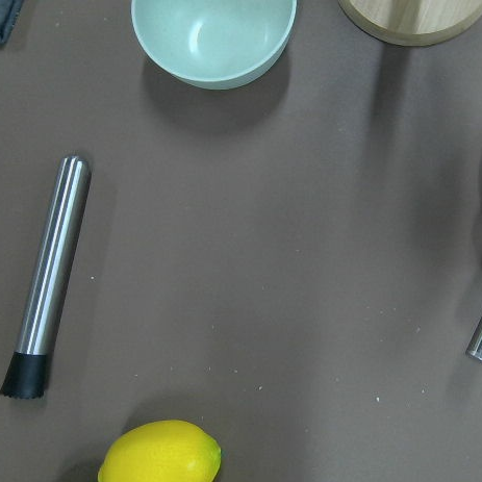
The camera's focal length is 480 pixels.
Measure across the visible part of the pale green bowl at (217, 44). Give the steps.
Physical size ≈ 11.6 cm
Opposite edges: (141, 44), (285, 44)
Size in the image = 285 - 141 = 144 px
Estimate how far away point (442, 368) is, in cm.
39.5
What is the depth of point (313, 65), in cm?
43.6
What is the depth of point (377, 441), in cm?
39.0
